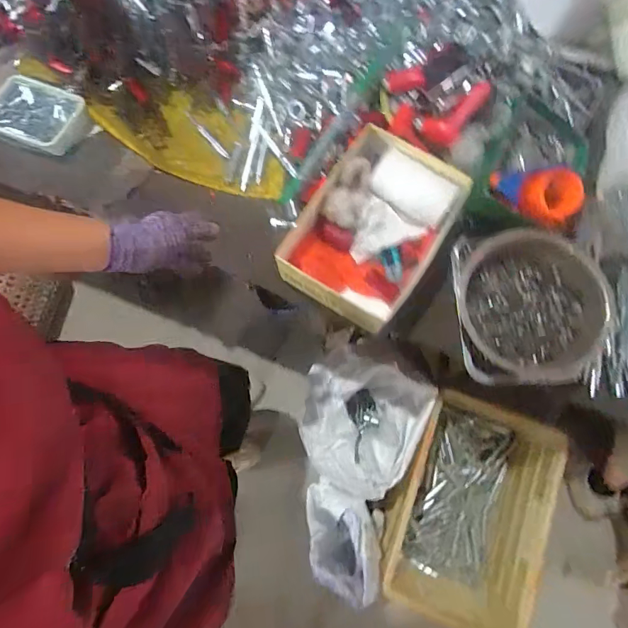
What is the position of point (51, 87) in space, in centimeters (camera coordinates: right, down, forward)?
(-52.4, -45.2, 79.7)

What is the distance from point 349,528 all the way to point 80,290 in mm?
1062

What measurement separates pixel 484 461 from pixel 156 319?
107.2 cm

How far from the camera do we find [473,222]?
659 millimetres

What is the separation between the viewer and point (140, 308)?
1330 millimetres

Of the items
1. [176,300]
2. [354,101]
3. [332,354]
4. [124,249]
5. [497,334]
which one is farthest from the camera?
[176,300]

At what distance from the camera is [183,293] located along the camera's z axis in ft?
4.390

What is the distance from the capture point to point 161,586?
19.09 inches

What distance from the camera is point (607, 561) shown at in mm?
1106

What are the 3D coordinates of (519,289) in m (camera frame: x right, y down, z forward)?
(0.325, -0.039, 0.644)

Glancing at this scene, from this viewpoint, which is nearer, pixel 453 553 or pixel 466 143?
pixel 466 143

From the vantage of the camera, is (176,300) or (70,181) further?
(176,300)

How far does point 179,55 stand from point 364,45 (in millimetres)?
367

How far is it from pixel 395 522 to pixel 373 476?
16.4 cm

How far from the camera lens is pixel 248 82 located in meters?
0.805

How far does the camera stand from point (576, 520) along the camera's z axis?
1191 mm

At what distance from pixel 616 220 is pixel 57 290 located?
1.470 metres

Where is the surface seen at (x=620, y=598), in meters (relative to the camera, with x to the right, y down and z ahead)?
(0.772, 0.714, 1.058)

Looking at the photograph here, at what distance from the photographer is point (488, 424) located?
1.133 meters

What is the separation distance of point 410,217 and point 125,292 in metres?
1.015

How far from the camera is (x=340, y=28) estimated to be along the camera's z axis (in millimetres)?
763

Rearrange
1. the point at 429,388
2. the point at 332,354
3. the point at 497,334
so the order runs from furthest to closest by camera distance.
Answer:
the point at 332,354 → the point at 429,388 → the point at 497,334

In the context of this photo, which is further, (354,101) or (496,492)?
(496,492)
